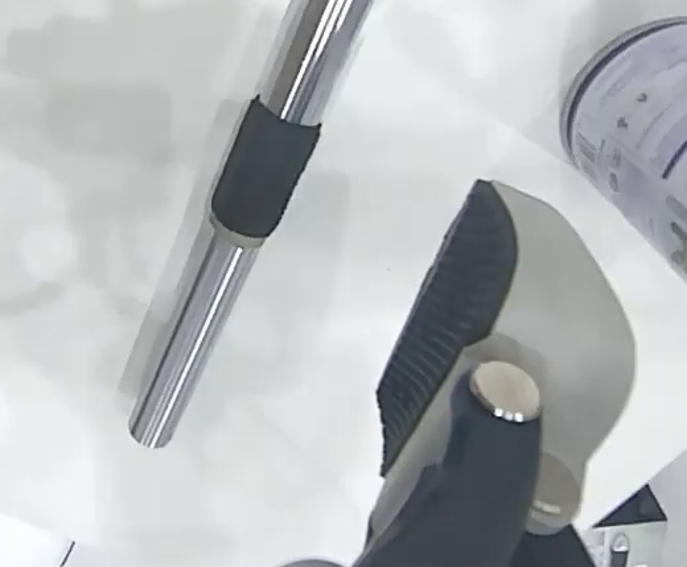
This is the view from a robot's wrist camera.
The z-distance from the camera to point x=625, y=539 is 1106 mm.
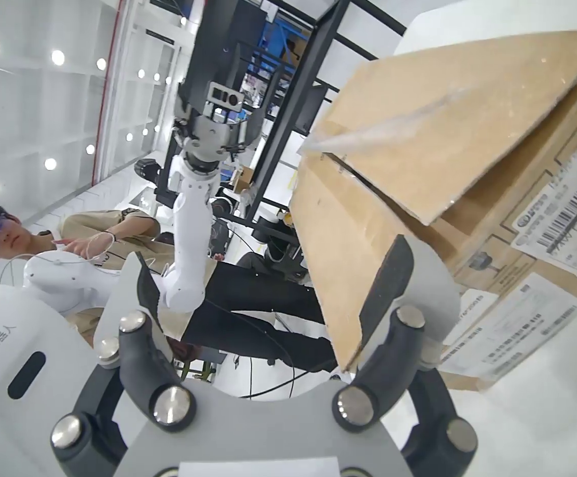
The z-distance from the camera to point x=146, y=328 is 71 mm.
